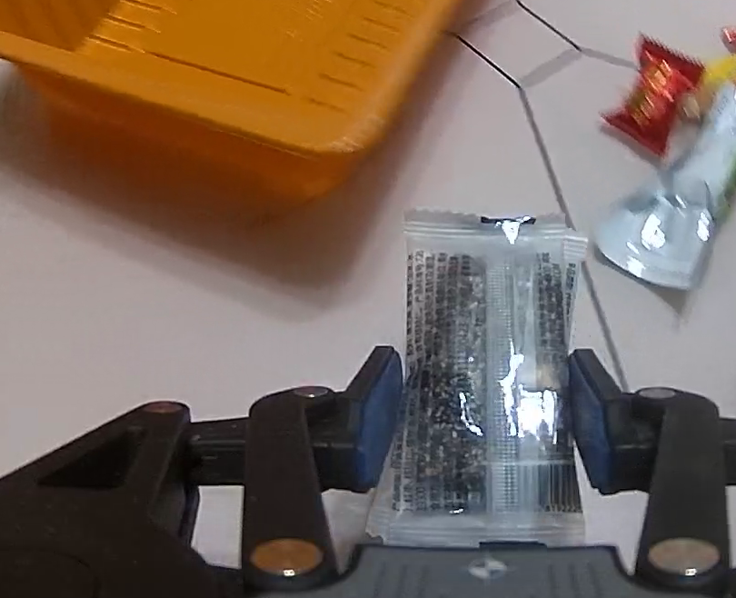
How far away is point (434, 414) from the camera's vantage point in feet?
0.49

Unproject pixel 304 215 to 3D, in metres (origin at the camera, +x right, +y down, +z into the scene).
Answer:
(-0.025, -0.033, 0.269)

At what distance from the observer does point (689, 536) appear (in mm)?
63

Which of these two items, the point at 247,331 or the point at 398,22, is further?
the point at 398,22

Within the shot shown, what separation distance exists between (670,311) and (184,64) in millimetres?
246

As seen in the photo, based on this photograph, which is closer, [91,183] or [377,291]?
[377,291]

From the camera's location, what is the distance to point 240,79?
11.83 inches

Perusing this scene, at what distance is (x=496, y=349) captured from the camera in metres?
0.15

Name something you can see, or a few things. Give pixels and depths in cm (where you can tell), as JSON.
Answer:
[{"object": "clear black-speckled packet", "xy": [482, 351]}, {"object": "pale tabletop", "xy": [50, 260], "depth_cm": 26.2}]

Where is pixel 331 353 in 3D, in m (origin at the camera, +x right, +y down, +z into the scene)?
(-0.013, 0.020, 0.243)

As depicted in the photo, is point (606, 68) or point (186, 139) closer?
point (186, 139)

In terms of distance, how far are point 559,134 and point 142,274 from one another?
188mm

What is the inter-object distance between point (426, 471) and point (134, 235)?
0.568 ft

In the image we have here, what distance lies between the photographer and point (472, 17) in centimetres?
32.2

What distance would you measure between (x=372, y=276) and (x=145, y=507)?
0.19 metres

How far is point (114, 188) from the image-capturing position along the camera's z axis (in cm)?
27.7

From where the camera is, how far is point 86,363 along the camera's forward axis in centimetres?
24.2

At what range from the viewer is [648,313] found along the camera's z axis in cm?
24.6
